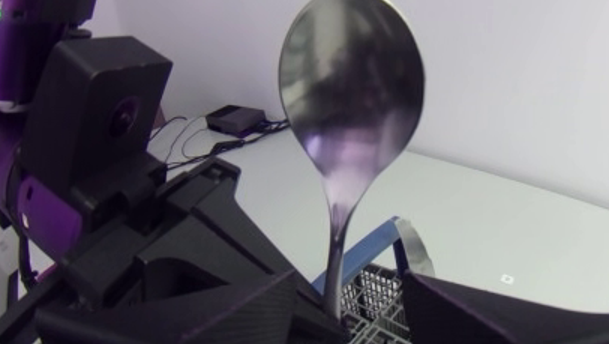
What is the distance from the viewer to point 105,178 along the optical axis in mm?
110

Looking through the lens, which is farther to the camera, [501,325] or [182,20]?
[182,20]

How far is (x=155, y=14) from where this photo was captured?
1606 mm

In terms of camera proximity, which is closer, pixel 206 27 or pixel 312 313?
pixel 312 313

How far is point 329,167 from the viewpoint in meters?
0.11

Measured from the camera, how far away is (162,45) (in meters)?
1.70

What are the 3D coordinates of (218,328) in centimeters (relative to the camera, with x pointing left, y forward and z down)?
(1.9, 6.6, 3.3)

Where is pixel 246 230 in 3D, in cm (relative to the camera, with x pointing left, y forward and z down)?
(2.3, 13.4, 2.3)

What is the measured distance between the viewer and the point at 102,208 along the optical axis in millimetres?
102

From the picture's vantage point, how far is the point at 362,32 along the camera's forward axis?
8.5cm

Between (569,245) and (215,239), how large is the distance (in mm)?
557

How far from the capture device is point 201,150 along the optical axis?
3.564ft

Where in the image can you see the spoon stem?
[336, 250]

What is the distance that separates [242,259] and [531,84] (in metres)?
0.62

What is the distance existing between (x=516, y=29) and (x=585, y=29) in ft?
0.43

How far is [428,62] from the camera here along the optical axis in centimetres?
66.3

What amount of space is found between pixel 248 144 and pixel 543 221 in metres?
0.83

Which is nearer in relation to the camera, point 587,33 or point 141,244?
point 141,244
